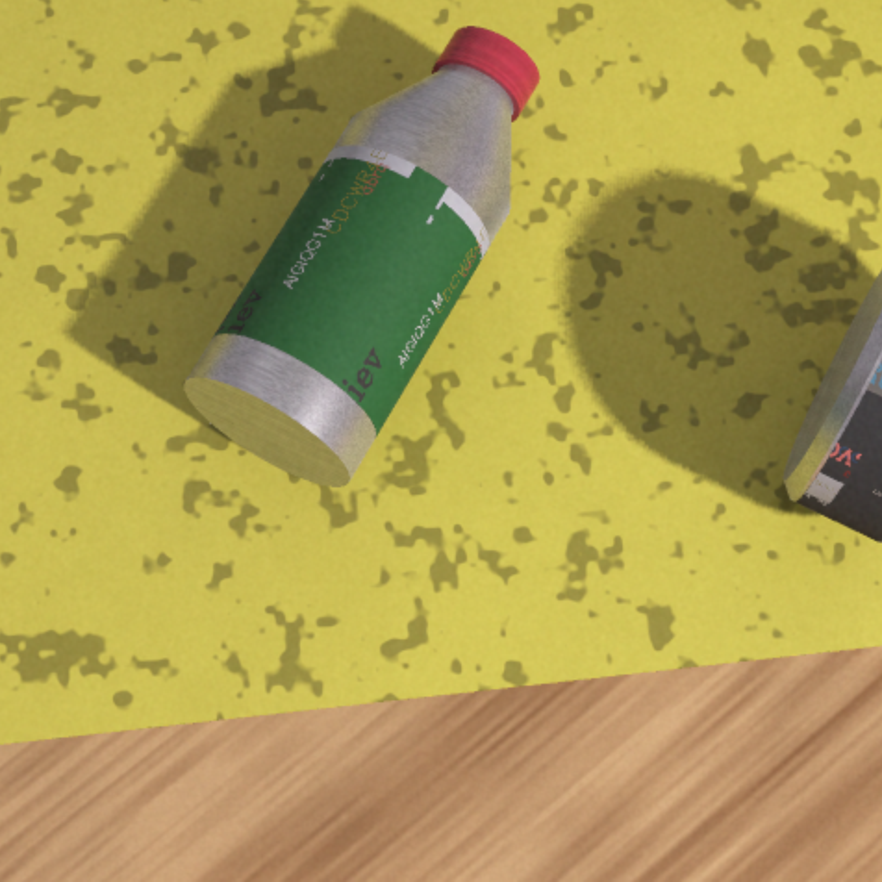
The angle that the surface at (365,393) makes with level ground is 52 deg.
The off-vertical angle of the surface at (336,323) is 78 deg.
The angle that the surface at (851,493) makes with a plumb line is 15 deg.
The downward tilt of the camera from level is 71 deg.
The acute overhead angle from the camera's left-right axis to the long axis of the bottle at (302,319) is 61 deg.
